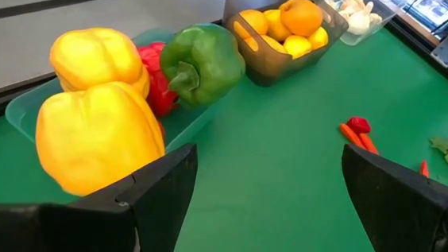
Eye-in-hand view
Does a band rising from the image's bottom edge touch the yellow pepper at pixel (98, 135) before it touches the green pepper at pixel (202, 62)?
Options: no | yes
yes
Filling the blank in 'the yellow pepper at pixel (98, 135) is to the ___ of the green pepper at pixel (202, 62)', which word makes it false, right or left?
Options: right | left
right
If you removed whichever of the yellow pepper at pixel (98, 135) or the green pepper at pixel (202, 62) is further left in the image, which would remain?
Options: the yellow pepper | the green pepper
the green pepper
